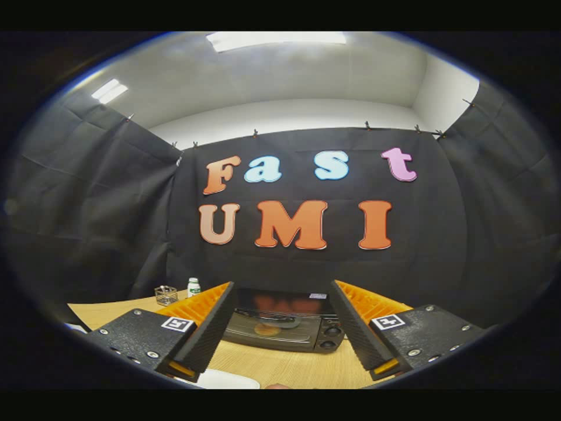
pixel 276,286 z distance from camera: 39.9 inches
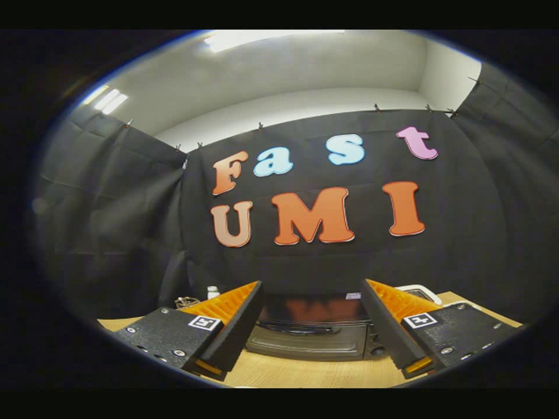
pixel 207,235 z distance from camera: 47.2 inches
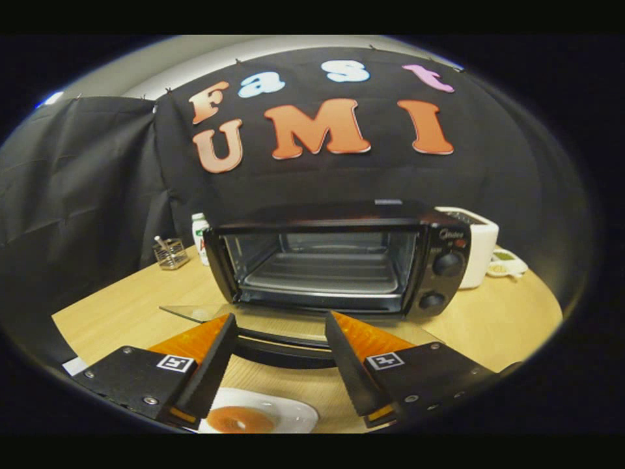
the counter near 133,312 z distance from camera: 12.7 inches
